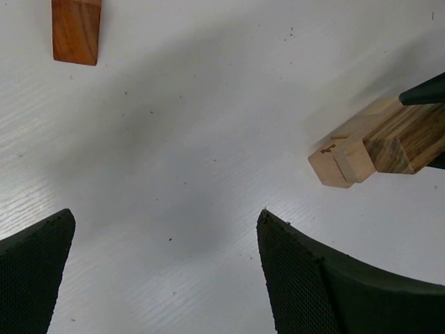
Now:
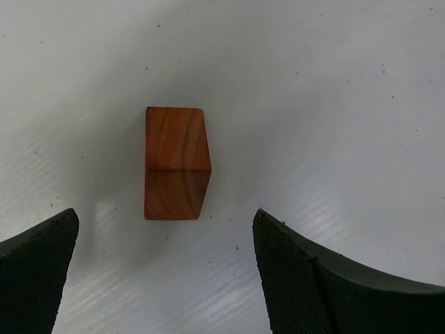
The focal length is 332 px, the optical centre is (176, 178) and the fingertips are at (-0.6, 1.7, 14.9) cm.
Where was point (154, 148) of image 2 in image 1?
out of view
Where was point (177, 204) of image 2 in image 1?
[78, 41]
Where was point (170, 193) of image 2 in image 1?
[71, 27]
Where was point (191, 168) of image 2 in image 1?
[86, 2]
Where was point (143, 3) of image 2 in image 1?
out of view
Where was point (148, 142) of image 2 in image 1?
out of view
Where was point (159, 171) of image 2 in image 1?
[61, 0]
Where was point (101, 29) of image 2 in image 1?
out of view
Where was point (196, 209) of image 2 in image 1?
[93, 50]
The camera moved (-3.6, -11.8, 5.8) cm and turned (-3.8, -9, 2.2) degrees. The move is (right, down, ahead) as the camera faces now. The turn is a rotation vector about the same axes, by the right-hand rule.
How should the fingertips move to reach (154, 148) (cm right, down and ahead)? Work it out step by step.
Match in image 1: out of view, so can't triangulate
Estimated depth ≈ 15.2 cm
Right of the camera = (x - centre x) * depth / focal length = (154 - 176) * 15.2 / 332 = -1.0 cm
Down from the camera = (y - centre y) * depth / focal length = (148 - 178) * 15.2 / 332 = -1.4 cm
Offset = (right, down, depth) - fingertips = (-1.0, -1.4, 15.2) - (-0.6, 1.7, 14.9) = (-0.4, -3.1, 0.3) cm
Between the fingers? no
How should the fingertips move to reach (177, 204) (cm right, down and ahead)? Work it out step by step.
Match in image 1: (78, 41)
Lens distortion: small
With the camera's turn undone = (78, 41) rotated by (3.8, 9, -2.2) degrees = (125, 23)
Disparity in y = 23 - 204 = -181 px
Pixels from centre = 23 - 178 = -155 px
Depth = (focal length * move down - pixels from centre * move ahead) / disparity = (332 * (-11.8) - (-155) * 5.8) / (-181) = (-3917.6 - (-899)) / (-181) = -3018.6 / (-181) = 16.7 cm
Right of the camera = (x - centre x) * depth / focal length = (177 - 176) * 16.7 / 332 = 0.1 cm
Down from the camera = (y - centre y) * depth / focal length = (204 - 178) * 16.7 / 332 = 1.3 cm
Offset = (right, down, depth) - fingertips = (0.1, 1.3, 16.7) - (-0.6, 1.7, 14.9) = (0.7, -0.4, 1.8) cm
Between the fingers? maybe
